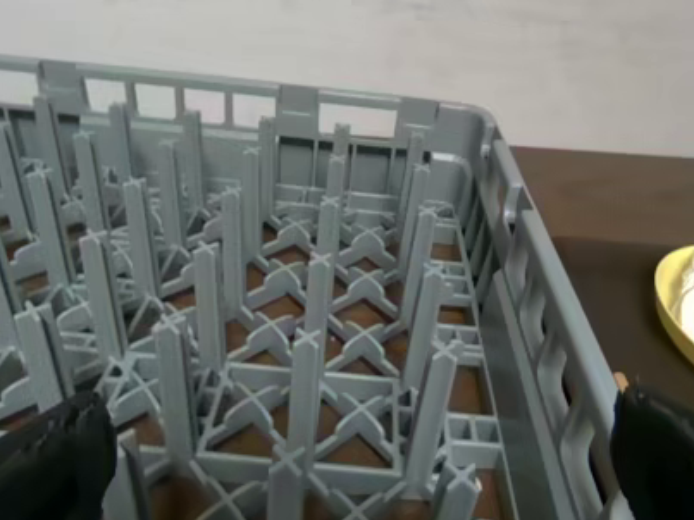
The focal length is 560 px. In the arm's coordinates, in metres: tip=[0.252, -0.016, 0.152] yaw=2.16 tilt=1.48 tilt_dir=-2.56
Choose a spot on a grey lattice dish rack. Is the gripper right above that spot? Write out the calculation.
Grey lattice dish rack: at (272, 274)
Where the gripper would land: below the image
Offset right in the image ≈ -0.038 m
Offset up in the image ≈ 0.227 m
Image right, in the arm's axes = (cos(yaw), sin(yaw)) = (cos(2.16), sin(2.16)) = (-0.556, 0.831)
Image up, in the arm's axes = (-sin(yaw), cos(yaw)) = (-0.831, -0.556)
Move = offset right × image right + offset up × image up = -0.038 × (-0.556, 0.831) + 0.227 × (-0.831, -0.556) = (-0.168, -0.158) m
New position = tip + move = (0.252, -0.016) + (-0.168, -0.158) = (0.084, -0.174) m
Length of the move = √((-0.168)² + (-0.158)²) = 0.231 m
Lined up (within 0.02 m)? 0.231 ≥ 0.02, so no
